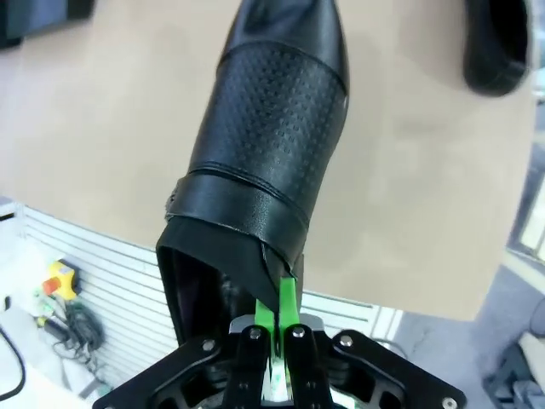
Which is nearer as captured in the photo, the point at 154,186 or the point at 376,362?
the point at 376,362

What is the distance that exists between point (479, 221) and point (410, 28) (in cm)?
25.5

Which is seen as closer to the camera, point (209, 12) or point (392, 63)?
point (392, 63)

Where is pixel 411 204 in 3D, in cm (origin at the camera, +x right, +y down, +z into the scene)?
(16.9, -0.6, 35.3)

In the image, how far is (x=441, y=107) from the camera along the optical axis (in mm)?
318

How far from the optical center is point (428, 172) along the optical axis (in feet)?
1.11

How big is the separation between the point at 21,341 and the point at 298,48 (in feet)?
4.22

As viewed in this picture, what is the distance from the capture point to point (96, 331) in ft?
2.31

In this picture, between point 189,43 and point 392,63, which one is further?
point 189,43

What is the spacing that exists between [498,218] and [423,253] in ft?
0.38

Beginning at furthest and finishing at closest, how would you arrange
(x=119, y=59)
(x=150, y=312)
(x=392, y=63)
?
(x=150, y=312) > (x=119, y=59) > (x=392, y=63)

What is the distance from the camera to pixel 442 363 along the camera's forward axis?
4.409ft

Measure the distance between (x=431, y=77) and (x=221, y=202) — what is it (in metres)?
0.32

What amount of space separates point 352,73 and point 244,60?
9.61 inches

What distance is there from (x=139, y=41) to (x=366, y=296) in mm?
483

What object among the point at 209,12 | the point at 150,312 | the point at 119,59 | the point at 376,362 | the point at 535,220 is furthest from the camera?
the point at 535,220

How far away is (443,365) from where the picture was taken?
4.409 feet

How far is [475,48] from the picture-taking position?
0.885 ft

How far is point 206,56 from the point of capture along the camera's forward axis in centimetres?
36.4

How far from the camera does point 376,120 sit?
340 mm

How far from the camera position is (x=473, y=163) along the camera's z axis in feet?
1.06

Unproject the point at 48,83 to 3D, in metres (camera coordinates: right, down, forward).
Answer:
(-0.411, -0.232, 0.429)

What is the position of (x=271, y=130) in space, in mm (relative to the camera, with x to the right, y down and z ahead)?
(-1, -33, 128)
